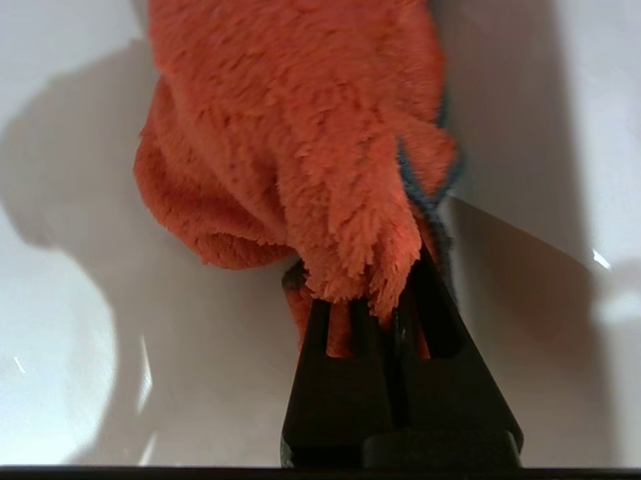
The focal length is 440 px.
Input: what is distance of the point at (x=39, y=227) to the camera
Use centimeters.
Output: ~13.5 cm.
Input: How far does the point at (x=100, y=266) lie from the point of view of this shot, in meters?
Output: ~0.139 m.
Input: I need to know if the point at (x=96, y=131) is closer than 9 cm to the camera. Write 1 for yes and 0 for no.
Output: 0
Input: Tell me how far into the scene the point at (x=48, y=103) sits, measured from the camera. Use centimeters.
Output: ~13.4 cm.
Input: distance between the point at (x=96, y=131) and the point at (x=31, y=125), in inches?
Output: ~0.7 in.
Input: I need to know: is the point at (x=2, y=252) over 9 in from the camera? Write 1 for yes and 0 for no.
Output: 0
